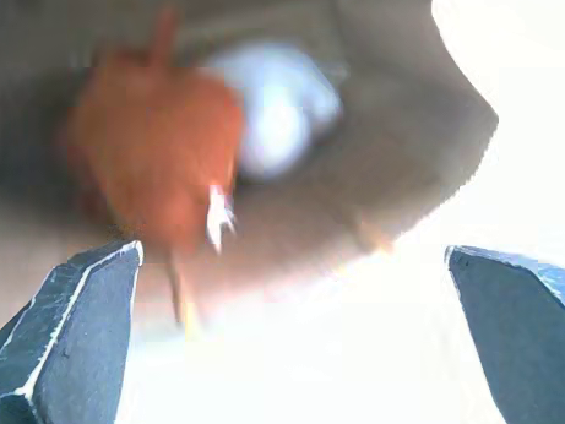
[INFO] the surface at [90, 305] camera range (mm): 73
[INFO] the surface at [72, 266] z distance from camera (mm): 80
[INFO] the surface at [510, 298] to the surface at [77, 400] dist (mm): 71
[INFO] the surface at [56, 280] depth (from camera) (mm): 75
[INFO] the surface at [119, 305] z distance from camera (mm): 88
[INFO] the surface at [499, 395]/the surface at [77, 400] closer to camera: surface at [77, 400]
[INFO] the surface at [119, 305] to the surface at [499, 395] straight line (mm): 70
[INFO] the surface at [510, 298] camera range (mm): 85
